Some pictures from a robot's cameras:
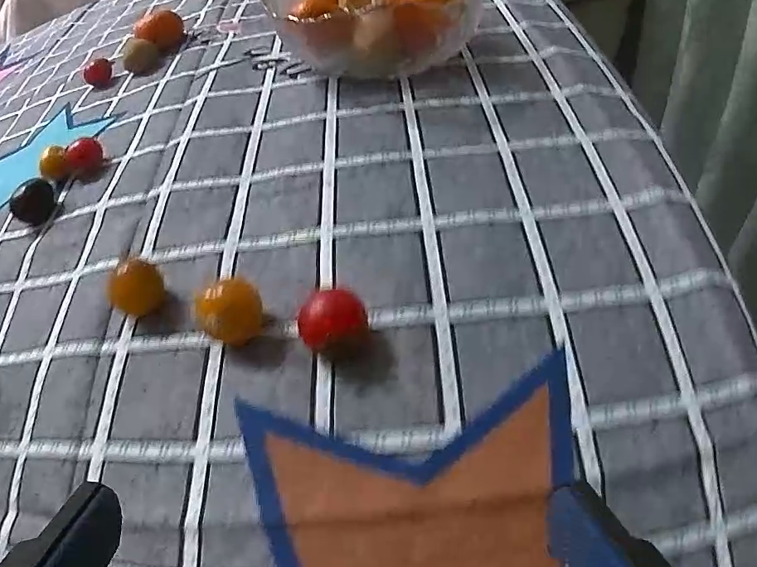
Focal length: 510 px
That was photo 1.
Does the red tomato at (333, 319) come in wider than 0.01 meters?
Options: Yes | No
Yes
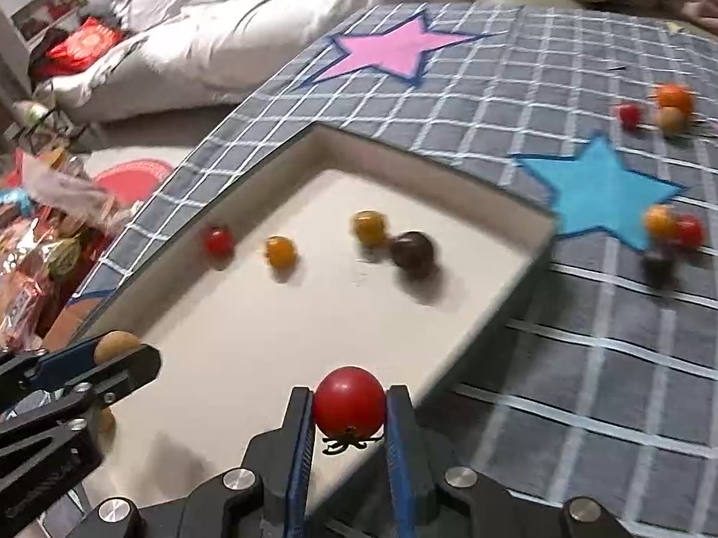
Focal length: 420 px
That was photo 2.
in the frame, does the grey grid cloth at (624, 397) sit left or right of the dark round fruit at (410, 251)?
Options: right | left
right
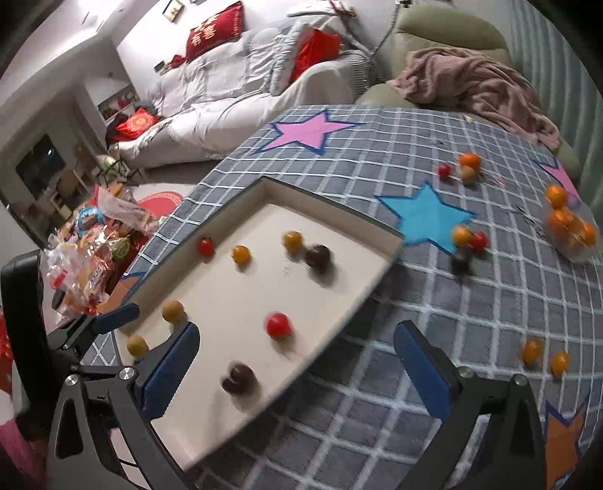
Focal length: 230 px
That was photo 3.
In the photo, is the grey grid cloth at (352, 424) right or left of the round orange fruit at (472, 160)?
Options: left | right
left
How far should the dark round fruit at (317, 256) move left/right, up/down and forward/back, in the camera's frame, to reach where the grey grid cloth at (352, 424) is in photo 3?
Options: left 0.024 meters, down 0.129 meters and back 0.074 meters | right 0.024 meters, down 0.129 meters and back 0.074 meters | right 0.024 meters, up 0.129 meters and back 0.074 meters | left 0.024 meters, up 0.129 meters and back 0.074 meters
right 0.024 meters, down 0.129 meters and back 0.074 meters
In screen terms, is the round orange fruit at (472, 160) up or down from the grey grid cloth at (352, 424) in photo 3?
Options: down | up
up
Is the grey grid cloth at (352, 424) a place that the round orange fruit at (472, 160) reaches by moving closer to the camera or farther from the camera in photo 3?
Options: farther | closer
closer
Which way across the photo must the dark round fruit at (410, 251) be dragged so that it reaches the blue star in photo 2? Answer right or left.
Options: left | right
right
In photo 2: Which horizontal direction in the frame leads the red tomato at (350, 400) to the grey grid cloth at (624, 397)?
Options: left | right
right
